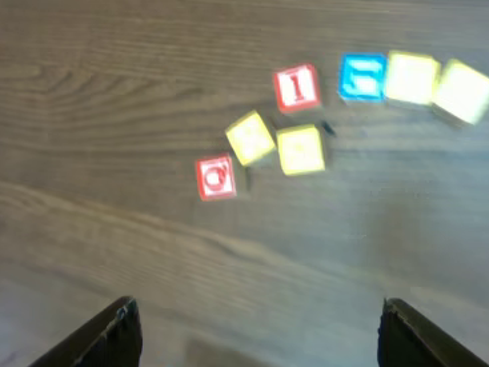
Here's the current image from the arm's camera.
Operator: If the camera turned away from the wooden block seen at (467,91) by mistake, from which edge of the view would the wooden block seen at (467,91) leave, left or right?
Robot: right
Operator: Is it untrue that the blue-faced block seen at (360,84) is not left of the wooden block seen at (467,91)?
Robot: yes
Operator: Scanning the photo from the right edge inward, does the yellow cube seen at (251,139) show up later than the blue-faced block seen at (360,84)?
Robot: yes
